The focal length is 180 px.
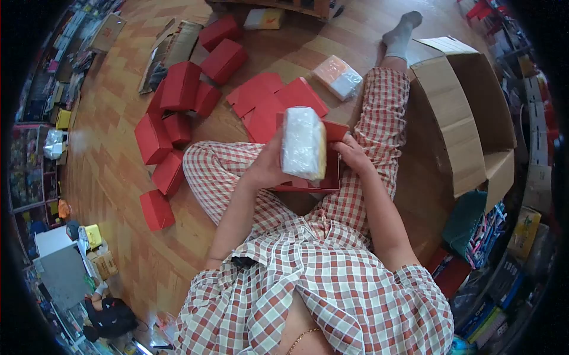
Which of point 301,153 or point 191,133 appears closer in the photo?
point 301,153

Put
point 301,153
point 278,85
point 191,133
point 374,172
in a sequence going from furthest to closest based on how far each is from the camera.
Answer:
point 191,133, point 278,85, point 374,172, point 301,153

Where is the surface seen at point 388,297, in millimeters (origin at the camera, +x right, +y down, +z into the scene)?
(125, 145, 164)

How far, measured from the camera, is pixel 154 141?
0.45 metres

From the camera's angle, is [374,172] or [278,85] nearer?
[374,172]

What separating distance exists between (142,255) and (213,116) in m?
0.84

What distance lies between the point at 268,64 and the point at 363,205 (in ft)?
1.76

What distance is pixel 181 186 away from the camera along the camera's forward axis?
0.65m

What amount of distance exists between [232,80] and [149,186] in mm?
573

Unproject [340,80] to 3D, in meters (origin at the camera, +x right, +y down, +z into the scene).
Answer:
(0.160, -0.302, 0.475)

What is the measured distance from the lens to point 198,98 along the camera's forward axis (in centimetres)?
50.0

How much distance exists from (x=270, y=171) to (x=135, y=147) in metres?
0.79

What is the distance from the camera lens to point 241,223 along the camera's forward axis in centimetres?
32.7

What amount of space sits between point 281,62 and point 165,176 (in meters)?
0.56

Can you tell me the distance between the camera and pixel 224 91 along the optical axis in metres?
0.56

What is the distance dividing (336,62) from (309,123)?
1.305ft

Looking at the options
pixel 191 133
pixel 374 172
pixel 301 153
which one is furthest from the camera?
pixel 191 133

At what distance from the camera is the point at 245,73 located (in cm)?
54.7

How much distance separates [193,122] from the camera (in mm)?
578

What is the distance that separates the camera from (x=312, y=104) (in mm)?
522

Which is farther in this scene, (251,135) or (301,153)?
(251,135)

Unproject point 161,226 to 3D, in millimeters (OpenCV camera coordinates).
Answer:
(-473, 173, 548)

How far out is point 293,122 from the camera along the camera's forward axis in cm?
24.5
